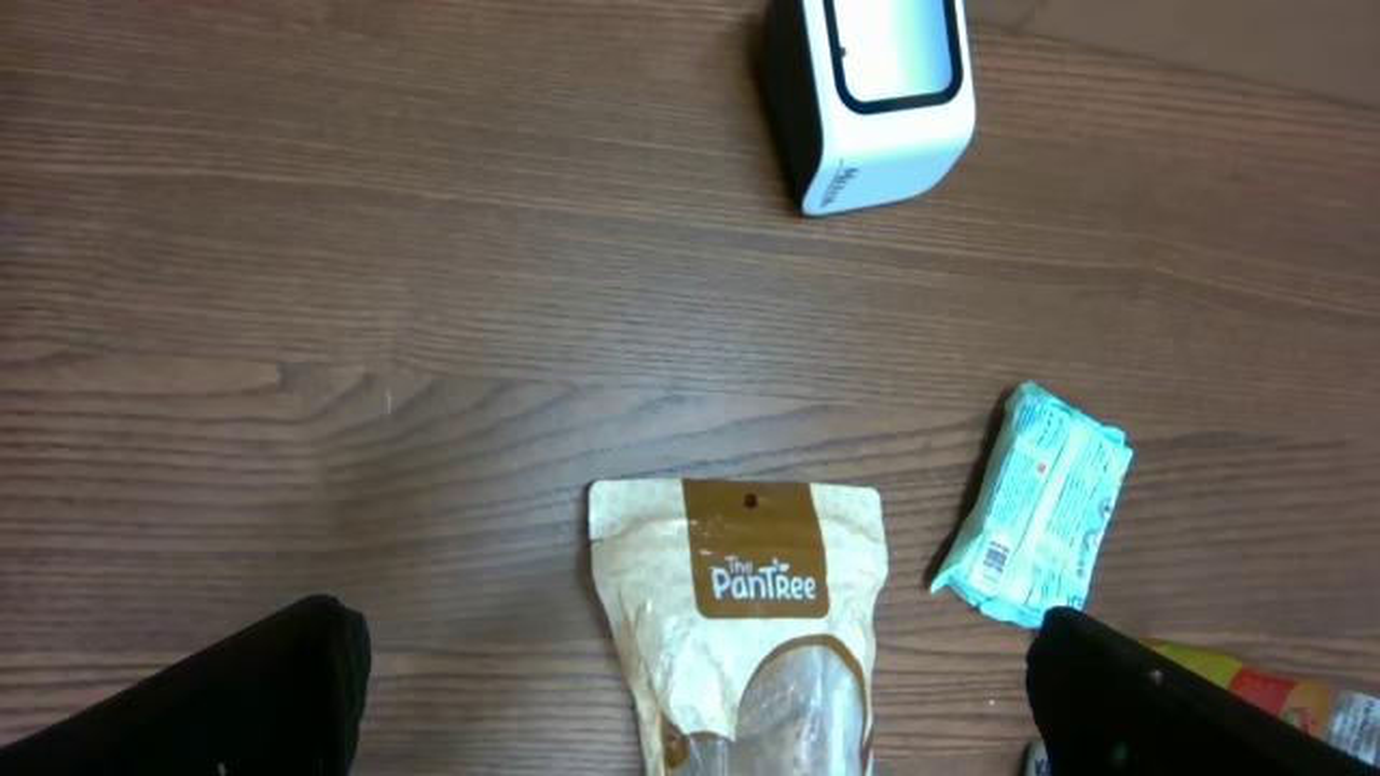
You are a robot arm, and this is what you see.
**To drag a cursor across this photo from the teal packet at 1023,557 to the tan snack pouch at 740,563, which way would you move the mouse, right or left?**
left

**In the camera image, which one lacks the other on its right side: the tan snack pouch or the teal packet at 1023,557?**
the teal packet

